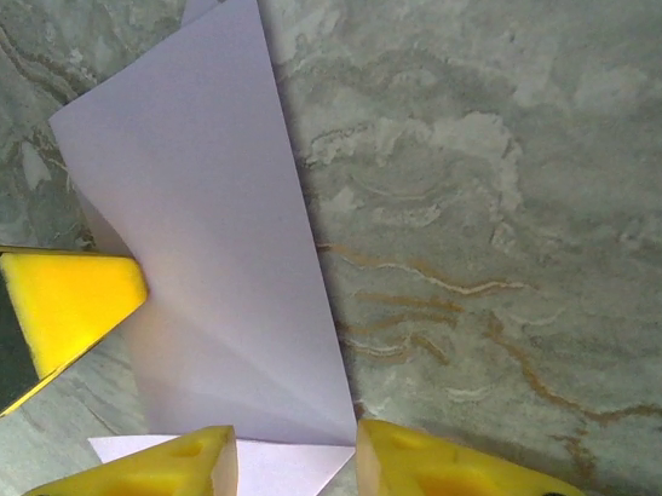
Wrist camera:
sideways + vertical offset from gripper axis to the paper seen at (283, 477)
You'd move 0.1 inches left and 1.6 inches down.
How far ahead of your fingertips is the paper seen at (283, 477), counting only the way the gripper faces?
About 1.1 inches along the axis.
